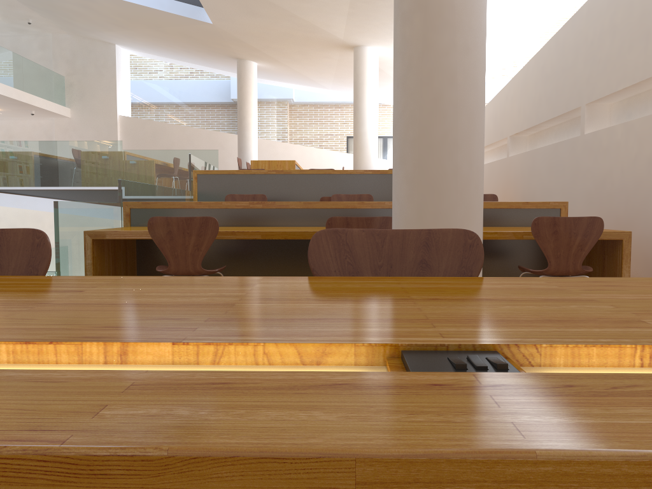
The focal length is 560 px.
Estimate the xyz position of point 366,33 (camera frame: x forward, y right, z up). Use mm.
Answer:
(8725, 625, 3262)

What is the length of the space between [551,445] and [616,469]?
3cm

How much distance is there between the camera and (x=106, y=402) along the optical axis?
372 millimetres

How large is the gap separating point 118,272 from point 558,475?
3.73 m

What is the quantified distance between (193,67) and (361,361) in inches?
572

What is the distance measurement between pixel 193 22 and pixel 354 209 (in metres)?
6.92

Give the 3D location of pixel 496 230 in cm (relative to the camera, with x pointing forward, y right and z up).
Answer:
(341, 103, 9)

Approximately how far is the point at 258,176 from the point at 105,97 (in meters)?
8.63

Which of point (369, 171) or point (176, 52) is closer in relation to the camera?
point (369, 171)

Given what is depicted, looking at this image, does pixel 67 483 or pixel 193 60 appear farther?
pixel 193 60

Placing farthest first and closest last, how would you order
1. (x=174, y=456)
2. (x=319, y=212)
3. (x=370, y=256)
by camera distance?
(x=319, y=212) > (x=370, y=256) > (x=174, y=456)

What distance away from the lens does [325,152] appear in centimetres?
1379

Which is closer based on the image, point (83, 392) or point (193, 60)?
point (83, 392)

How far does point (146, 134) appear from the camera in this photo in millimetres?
13850

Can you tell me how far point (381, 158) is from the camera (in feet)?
45.9

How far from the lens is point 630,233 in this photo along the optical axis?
3.25m

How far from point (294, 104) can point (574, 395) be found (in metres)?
14.1

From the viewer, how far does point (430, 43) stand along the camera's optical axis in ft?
8.10

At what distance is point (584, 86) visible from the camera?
4956mm

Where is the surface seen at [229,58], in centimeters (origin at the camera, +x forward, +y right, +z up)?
(1205, -206, 398)

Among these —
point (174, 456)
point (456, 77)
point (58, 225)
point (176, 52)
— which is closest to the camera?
point (174, 456)

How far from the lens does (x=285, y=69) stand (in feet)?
39.8

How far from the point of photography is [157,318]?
25.7 inches
